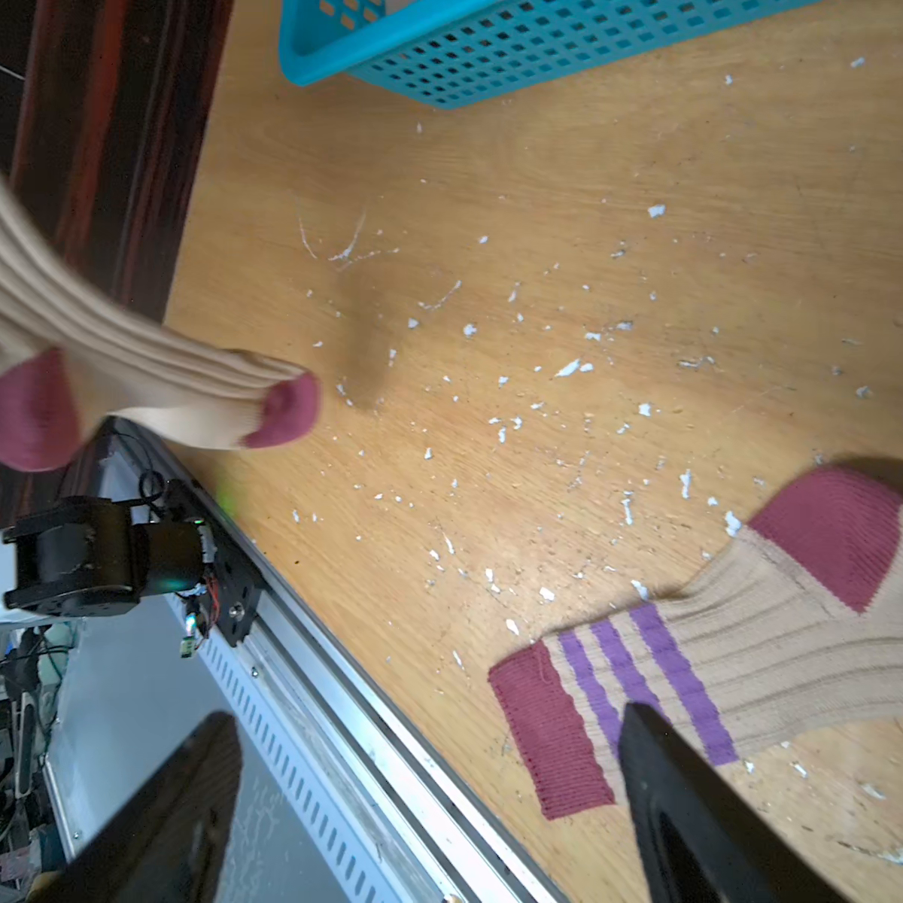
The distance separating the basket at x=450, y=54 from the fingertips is twenty-nine centimetres.
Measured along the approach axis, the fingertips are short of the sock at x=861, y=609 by eight centimetres.
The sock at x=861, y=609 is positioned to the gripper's right.
